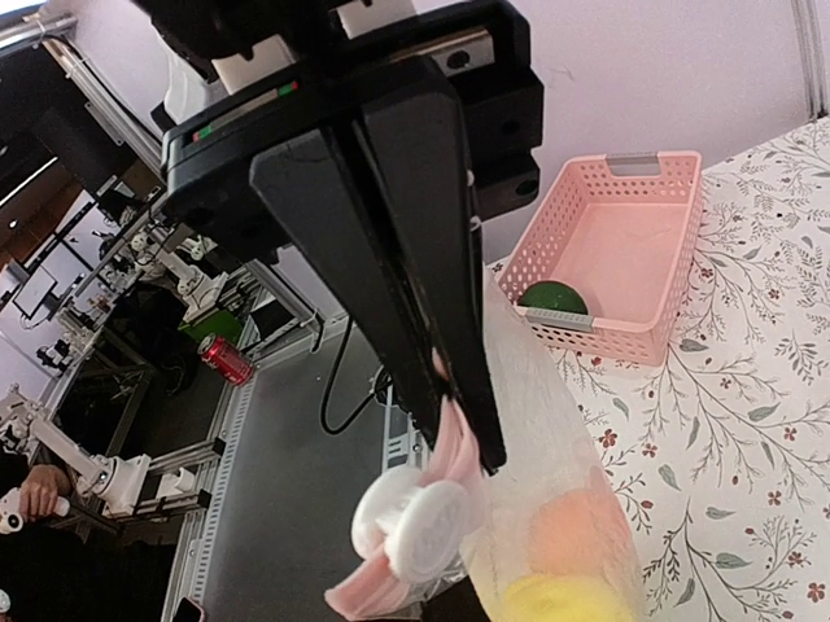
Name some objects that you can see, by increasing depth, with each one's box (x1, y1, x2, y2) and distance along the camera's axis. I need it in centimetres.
1. dark green round object: [519, 281, 589, 315]; 48.9 cm
2. pink plastic basket: [499, 152, 703, 365]; 57.2 cm
3. red soda can: [198, 334, 255, 386]; 81.5 cm

